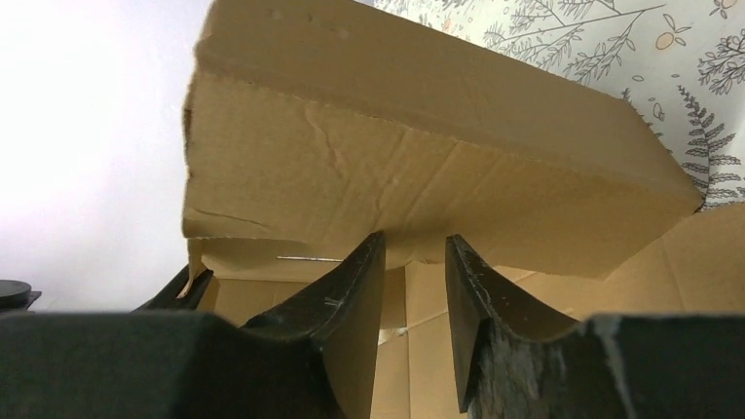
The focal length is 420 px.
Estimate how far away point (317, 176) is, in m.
0.126
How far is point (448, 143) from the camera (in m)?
0.121
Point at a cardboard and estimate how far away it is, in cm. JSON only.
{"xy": [362, 133], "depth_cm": 11.4}
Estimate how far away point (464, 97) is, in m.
0.133
